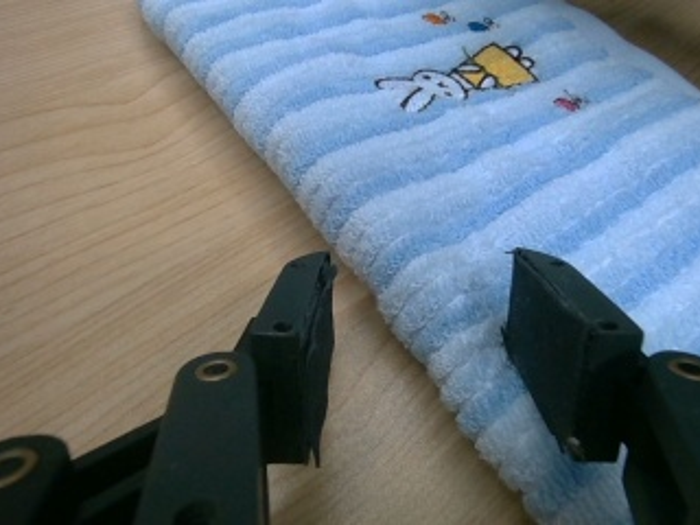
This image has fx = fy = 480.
Check: the spot at (20, 309) nearer than 70 millimeters to camera?
=> no
Please identify which of the spot at (523, 73) and the spot at (377, 497) is nearest the camera. Use a full sentence.
=> Looking at the spot at (523, 73) and the spot at (377, 497), what sits nearer the lens is the spot at (377, 497).
Given 140 millimeters, is the spot at (99, 436) nearer the camera than that?
=> yes
Range to the spot at (526, 445)? Use a full sentence.
=> The spot at (526, 445) appears at a camera distance of 82 millimeters.
